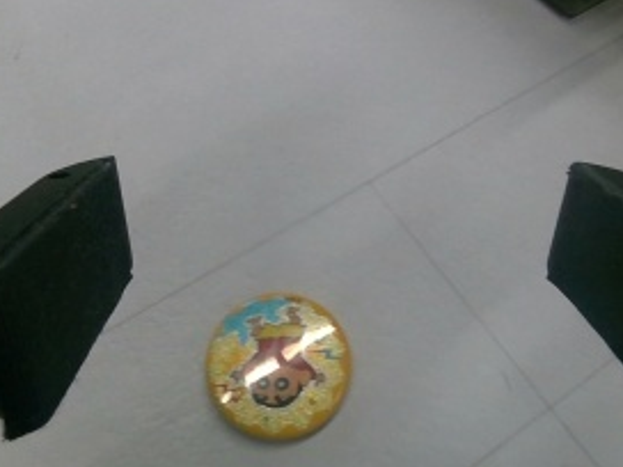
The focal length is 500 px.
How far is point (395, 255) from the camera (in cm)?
16.8
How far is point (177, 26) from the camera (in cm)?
22.0
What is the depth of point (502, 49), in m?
0.21
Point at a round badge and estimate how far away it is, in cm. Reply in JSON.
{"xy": [278, 360], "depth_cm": 14.8}
